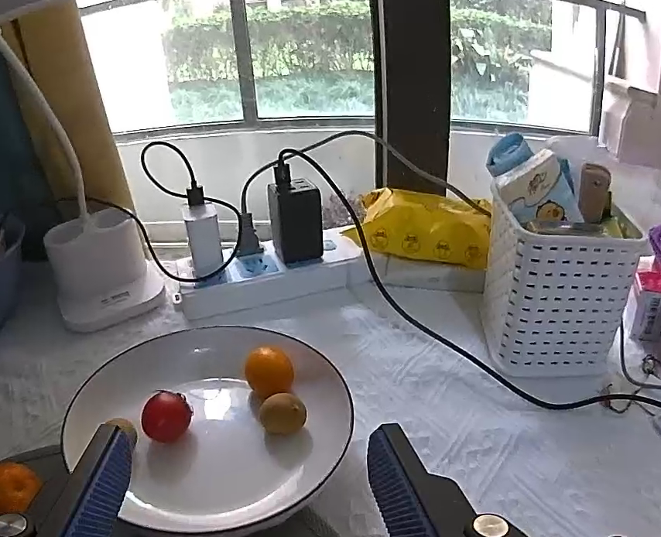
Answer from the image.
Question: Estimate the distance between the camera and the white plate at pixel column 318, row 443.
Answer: approx. 0.9 feet

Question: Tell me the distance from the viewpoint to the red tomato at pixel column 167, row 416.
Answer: approx. 0.9 feet

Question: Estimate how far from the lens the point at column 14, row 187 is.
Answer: approx. 1.4 feet

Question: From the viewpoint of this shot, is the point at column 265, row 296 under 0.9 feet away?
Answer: no

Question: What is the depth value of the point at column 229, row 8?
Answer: approx. 5.3 feet

